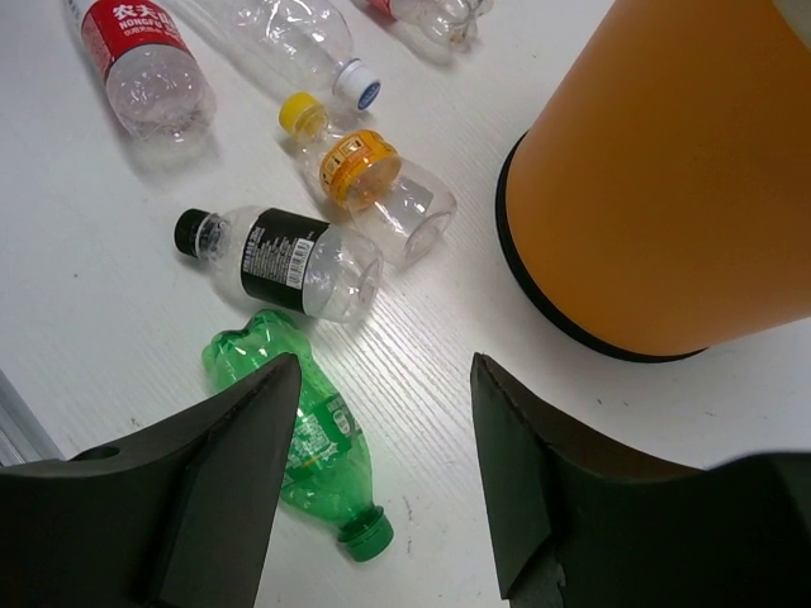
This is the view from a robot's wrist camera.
Measured from the camera, what are the coordinates of the red label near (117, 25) along x right, y down, z forward? Please use cm.

[-18.6, -18.4, 31.5]

